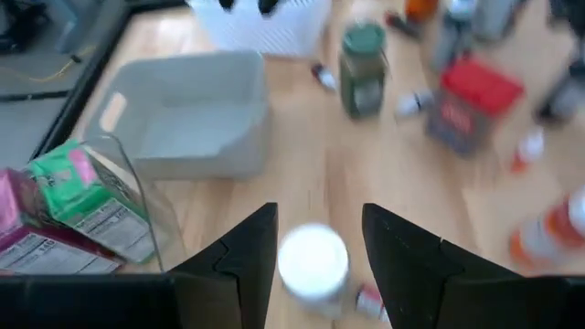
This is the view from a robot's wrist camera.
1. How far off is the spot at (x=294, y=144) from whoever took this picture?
Approx. 37.0 centimetres.
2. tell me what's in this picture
A blurry view from above a wooden table scattered with jars, boxes, bottles and a grey bin, with two black gripper fingers at the bottom.
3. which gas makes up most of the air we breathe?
nitrogen
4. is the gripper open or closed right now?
The gripper is open, with a gap between its two black fingers.
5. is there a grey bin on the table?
Yes, there's an empty-looking grey bin on the left side.
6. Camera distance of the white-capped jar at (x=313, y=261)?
Approx. 18.4 centimetres.
